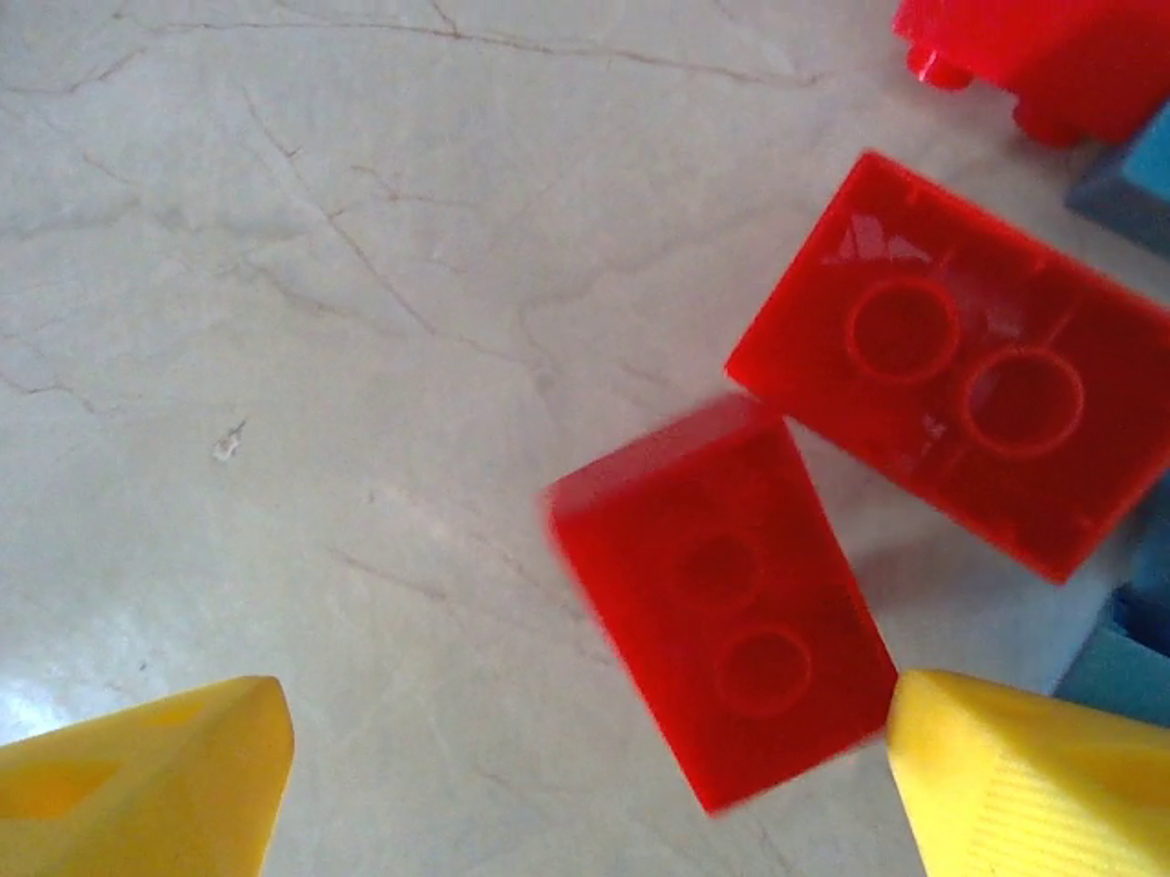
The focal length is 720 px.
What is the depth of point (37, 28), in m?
0.150
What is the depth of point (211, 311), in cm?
14.6
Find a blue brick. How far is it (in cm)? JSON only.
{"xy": [1123, 192], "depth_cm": 8.5}
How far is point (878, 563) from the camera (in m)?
0.113
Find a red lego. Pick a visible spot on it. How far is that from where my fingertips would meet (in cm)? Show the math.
Where the fingertips would meet: pixel (587, 711), depth ≈ 9.3 cm
Red lego: pixel (697, 539), depth ≈ 10.1 cm
Forward = object depth − fingertip depth = 10.1 − 9.3 = 0.8 cm
Right of the fingertips ≈ 1.6 cm
Down from the fingertips ≈ -2.1 cm
Total distance = √(forward² + right² + down²) = √(0.8² + 1.6² + (-2.1)²) = 2.8 cm
